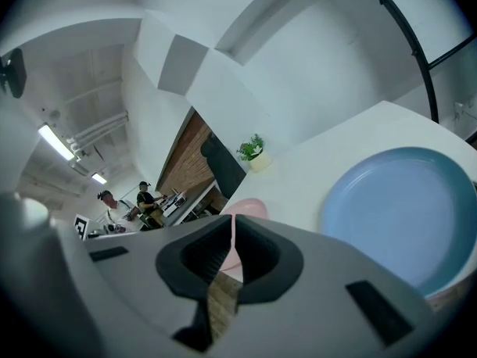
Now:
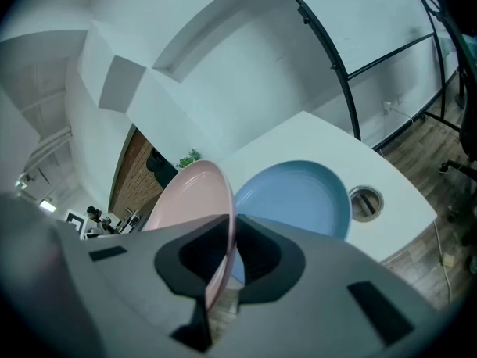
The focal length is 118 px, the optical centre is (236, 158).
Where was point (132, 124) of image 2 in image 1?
[191, 107]
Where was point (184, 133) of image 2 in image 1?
[248, 117]
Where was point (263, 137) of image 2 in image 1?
[341, 127]
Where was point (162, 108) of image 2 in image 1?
[225, 89]
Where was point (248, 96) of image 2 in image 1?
[319, 81]
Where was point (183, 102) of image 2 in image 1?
[248, 84]
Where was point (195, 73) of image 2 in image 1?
[260, 56]
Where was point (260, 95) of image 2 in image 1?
[332, 81]
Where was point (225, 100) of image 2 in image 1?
[293, 84]
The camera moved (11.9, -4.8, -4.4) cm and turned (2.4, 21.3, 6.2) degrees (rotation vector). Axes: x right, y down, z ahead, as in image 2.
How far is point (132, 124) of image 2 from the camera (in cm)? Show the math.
In image 1: (191, 107)
Lens distortion: too large to triangulate
Depth by eye ≈ 79.2 cm
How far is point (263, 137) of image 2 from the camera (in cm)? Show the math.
In image 1: (341, 127)
Lens distortion: too large to triangulate
Depth by eye ≈ 58.9 cm
